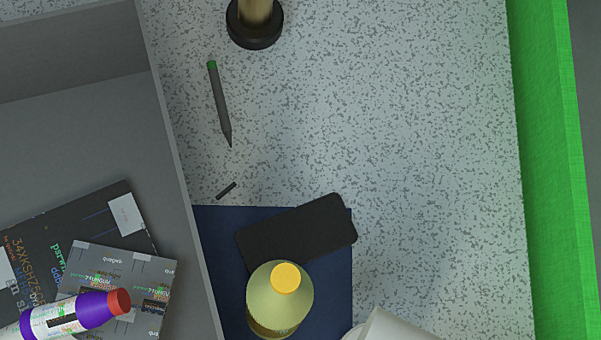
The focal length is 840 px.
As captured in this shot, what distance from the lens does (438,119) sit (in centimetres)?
121.3

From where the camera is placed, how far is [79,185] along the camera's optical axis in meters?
1.146

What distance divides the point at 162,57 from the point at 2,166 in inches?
10.57

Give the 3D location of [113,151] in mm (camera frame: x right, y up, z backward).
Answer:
(-259, 25, -1163)

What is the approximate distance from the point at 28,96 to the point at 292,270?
0.540 meters

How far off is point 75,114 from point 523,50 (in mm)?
662

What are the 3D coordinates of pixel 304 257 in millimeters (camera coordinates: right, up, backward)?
(6, -118, -1135)

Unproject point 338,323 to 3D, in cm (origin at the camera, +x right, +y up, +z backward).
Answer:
(5.1, -20.5, -112.2)

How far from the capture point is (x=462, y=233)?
1169mm

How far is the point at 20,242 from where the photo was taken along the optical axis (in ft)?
3.614

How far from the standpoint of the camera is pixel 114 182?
1151 millimetres

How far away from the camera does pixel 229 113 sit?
119.3 cm

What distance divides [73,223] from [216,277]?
8.02 inches

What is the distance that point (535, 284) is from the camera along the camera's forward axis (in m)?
1.210

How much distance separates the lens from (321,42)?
123.3 centimetres

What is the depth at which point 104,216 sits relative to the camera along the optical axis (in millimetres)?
1119
